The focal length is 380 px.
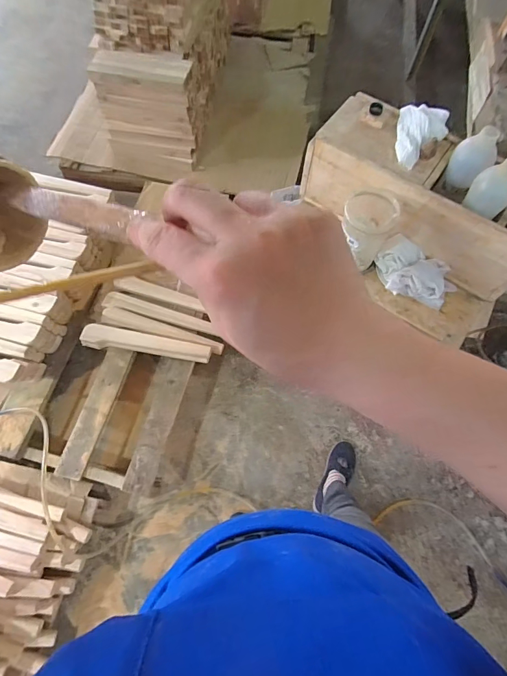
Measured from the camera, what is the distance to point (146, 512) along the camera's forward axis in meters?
1.227

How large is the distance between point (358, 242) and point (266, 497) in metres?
0.867

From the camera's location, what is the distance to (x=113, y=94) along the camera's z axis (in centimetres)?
136.9

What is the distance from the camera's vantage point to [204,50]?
147.1 cm

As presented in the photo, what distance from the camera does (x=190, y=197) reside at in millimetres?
179

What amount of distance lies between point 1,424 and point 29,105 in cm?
156.7

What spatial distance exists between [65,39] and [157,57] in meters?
1.153

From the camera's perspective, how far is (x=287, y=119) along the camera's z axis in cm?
165.0

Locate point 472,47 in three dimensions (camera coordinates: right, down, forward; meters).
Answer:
(0.561, -0.743, 0.980)

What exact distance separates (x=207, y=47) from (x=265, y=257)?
1.710 metres

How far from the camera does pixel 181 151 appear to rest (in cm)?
154.3

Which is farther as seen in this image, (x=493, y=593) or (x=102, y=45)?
(x=102, y=45)

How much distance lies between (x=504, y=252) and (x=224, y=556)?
754 mm

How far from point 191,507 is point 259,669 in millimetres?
1124

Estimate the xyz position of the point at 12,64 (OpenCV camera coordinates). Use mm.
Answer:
(-1207, -1370, 1917)

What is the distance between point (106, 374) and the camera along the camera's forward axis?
1.286 m

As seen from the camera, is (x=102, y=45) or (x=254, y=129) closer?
(x=102, y=45)

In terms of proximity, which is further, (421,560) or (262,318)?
(421,560)

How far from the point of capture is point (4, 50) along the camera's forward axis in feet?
6.429

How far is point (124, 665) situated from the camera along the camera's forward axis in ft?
0.619

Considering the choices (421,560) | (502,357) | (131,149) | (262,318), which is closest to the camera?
(262,318)

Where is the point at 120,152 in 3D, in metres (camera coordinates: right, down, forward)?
(-0.553, -0.768, 1.588)

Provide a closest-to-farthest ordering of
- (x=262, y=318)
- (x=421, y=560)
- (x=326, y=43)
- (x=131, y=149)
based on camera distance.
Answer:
(x=262, y=318) → (x=421, y=560) → (x=131, y=149) → (x=326, y=43)
